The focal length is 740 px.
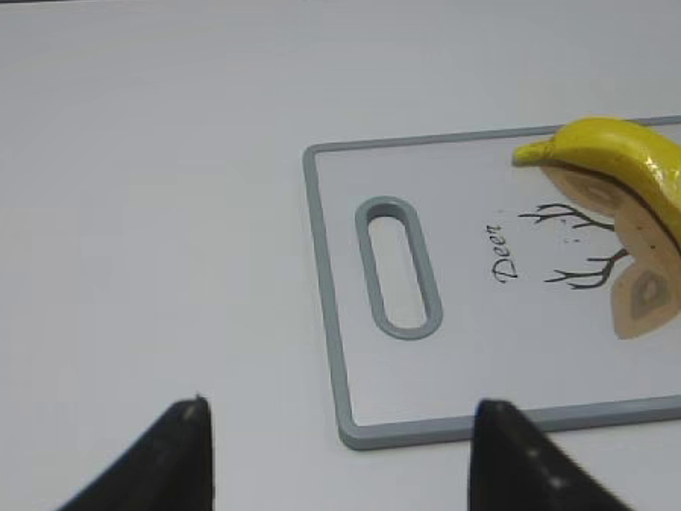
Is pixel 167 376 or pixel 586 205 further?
pixel 586 205

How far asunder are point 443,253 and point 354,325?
7.5cm

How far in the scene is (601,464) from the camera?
0.368 metres

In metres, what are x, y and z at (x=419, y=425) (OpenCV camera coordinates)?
(0.040, 0.086, 0.376)

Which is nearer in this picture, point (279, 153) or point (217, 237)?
point (217, 237)

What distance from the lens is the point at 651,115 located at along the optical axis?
0.538 m

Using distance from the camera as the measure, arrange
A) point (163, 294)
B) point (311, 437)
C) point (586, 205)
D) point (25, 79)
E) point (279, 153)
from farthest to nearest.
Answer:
1. point (25, 79)
2. point (279, 153)
3. point (586, 205)
4. point (163, 294)
5. point (311, 437)

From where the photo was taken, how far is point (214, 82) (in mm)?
571

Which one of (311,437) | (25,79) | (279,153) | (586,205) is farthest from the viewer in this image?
(25,79)

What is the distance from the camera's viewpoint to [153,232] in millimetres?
470

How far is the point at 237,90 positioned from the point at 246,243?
156 millimetres

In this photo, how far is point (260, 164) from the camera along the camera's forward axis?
0.511m

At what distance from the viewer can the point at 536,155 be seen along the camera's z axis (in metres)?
0.495

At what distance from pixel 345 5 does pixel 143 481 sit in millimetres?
601

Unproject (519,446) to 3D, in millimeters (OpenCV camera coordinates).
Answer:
(24, 25, 100)

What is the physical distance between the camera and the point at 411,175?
1.628 ft

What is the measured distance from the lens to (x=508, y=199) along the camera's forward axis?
0.479 metres

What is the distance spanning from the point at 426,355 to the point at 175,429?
1.021 ft

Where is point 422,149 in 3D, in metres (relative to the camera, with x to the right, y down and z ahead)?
(0.056, -0.073, 0.512)

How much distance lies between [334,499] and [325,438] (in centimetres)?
3.2

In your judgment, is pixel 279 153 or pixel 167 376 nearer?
pixel 167 376

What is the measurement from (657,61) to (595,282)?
239mm

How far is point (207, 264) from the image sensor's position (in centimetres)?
45.3
